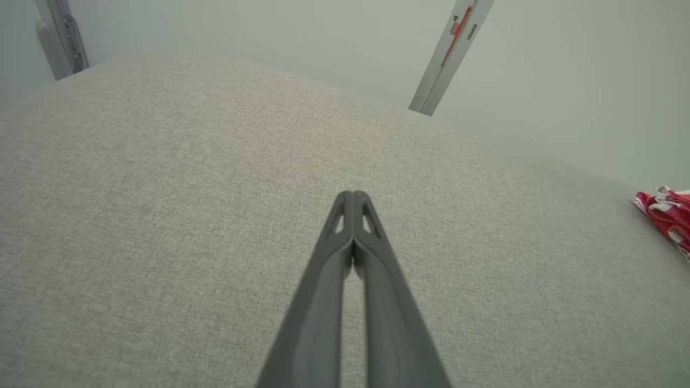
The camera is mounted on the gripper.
(1) Does the surface at (392, 221) appear deeper in the image than the surface at (92, 346)? (yes/no)
Solution: Yes.
(2) What's the straight distance from the surface at (382, 40) over to the surface at (557, 17)?
Solution: 16.0 inches.
(3) camera to the surface at (557, 17) distance pls
Solution: 23.1 inches.
(4) How much farther into the scene does the surface at (574, 55) lie than the surface at (172, 55)?
Solution: 10.3 inches.
(5) Is the surface at (308, 230) nearer to the camera than the surface at (382, 40), or the other way round?
Solution: The surface at (308, 230).
(6) Tell me how far it is between the surface at (392, 221) and the surface at (172, 55).
Solution: 15.2 inches.
